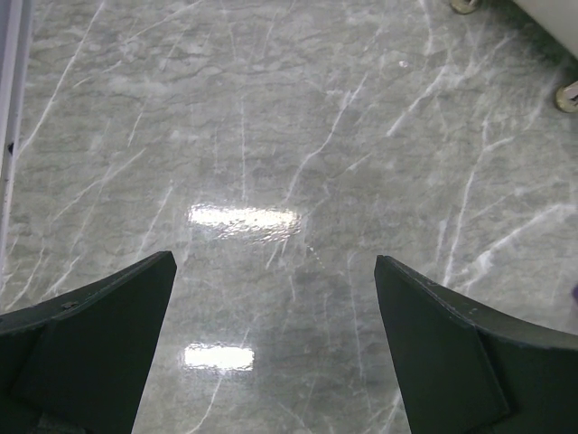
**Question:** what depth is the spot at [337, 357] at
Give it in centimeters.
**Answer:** 27.9 centimeters

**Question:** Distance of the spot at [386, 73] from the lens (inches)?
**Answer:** 12.0 inches

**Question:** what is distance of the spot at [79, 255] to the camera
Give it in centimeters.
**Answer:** 28.4 centimeters

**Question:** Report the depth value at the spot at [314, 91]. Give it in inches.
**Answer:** 11.9 inches

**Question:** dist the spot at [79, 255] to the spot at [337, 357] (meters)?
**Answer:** 0.223 meters

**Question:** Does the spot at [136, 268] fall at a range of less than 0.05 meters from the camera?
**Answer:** no

